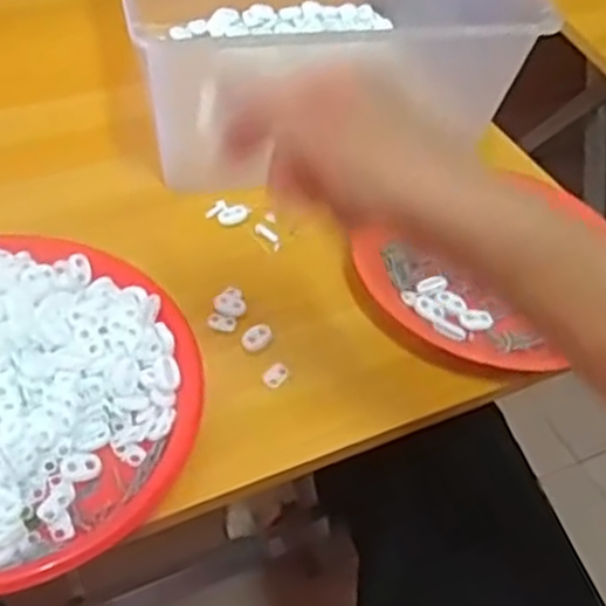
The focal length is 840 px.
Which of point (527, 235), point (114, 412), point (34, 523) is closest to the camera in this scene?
point (527, 235)

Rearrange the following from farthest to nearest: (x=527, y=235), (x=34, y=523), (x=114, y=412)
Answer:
1. (x=114, y=412)
2. (x=34, y=523)
3. (x=527, y=235)

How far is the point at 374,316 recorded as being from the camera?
571 mm

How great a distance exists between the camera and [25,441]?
0.447 m

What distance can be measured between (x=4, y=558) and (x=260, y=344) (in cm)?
19.9

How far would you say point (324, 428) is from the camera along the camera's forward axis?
20.38 inches

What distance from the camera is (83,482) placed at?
458 mm

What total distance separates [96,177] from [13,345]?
0.210 meters

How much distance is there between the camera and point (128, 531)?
445mm

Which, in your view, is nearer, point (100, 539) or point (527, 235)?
point (527, 235)

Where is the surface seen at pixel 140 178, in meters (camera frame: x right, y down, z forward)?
(-0.127, -0.097, 0.641)

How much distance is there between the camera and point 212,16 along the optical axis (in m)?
0.776

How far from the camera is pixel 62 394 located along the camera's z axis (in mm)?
472

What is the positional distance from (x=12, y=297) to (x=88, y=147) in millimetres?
208

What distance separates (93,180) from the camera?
644mm

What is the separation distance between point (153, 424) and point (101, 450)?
0.109ft

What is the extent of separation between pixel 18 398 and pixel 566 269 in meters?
0.300

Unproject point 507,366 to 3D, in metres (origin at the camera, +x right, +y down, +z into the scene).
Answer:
(0.123, 0.039, 0.520)

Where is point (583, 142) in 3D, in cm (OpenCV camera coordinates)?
(36.2, -21.0, 110.6)

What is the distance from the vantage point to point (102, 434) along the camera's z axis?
47.4cm

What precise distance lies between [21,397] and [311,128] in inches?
9.07
